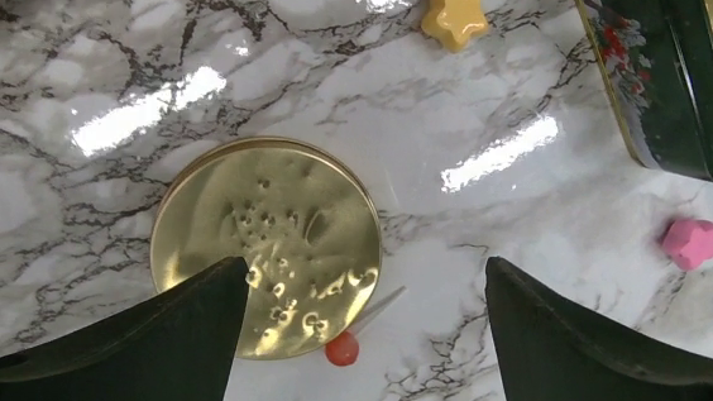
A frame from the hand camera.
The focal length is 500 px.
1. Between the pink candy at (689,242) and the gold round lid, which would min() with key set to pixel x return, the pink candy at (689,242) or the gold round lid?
the gold round lid
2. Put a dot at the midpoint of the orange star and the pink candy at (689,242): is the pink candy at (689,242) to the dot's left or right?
right
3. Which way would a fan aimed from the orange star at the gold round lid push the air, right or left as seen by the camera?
left
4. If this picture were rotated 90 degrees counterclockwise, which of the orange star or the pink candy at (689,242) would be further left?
the orange star
